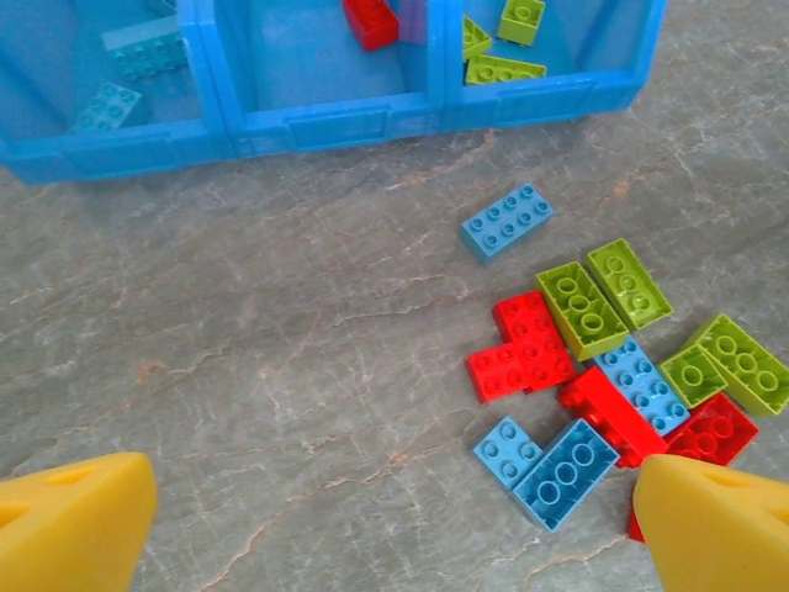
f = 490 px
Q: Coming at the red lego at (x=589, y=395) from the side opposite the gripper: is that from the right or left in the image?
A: right
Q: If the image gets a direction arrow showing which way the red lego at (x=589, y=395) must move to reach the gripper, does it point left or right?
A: left
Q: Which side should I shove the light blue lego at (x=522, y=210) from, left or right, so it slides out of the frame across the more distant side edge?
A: right
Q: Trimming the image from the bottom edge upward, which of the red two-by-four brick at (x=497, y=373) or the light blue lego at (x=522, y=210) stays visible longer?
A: the light blue lego
